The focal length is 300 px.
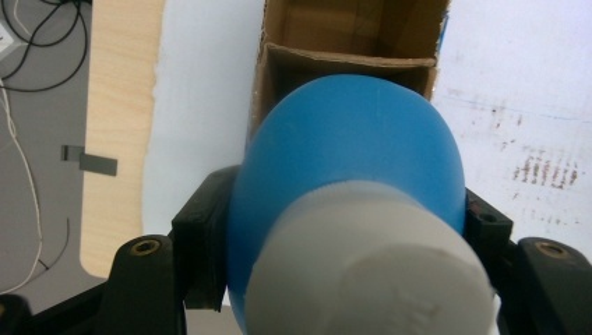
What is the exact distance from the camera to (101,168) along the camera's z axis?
14.34 inches

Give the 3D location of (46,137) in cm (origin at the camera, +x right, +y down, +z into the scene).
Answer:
(-84.0, -10.3, 101.1)

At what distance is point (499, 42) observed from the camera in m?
0.320

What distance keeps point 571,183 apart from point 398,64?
32.5 cm

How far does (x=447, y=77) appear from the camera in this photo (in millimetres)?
326

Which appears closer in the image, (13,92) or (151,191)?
(151,191)

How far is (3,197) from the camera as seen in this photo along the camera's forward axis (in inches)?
41.29

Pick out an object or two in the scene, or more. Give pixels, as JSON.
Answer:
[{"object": "white cap", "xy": [363, 268]}, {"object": "bottle", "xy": [349, 152]}]

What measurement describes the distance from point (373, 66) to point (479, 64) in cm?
21.9

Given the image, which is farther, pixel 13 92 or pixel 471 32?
pixel 13 92

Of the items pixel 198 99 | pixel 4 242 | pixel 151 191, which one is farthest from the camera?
pixel 4 242

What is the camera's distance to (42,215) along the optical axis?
1.059 m

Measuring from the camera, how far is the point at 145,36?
33.3 centimetres

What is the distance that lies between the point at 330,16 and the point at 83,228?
39.0 centimetres

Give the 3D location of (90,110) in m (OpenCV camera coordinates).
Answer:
(-0.242, -0.067, 0.352)

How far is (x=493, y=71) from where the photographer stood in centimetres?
32.5

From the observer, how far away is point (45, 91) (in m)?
0.984

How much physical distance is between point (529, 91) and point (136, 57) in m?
0.437
